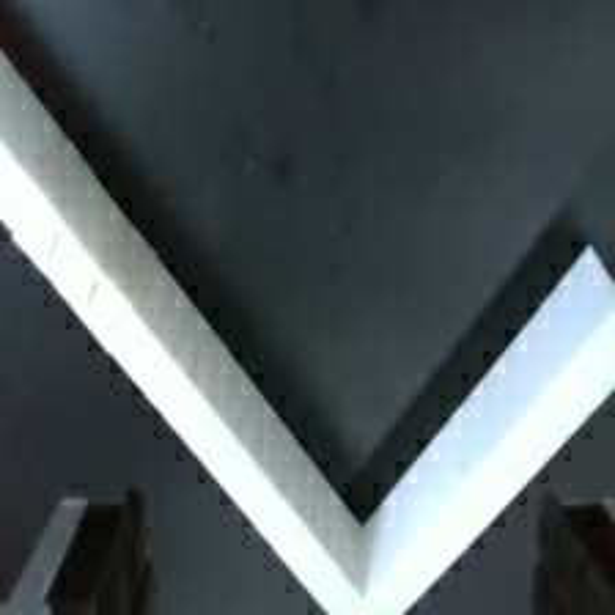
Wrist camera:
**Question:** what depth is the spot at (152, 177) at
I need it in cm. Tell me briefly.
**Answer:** The z-distance from the camera to the spot at (152, 177) is 21.3 cm.

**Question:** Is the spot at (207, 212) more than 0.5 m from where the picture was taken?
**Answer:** No.

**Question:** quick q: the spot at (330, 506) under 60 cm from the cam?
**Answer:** Yes.

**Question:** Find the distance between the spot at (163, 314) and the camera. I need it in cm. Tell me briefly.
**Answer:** Relative to the camera, the spot at (163, 314) sits at a depth of 21.1 cm.

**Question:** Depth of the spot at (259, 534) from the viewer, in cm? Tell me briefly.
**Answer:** The camera is separated from the spot at (259, 534) by 27.6 cm.

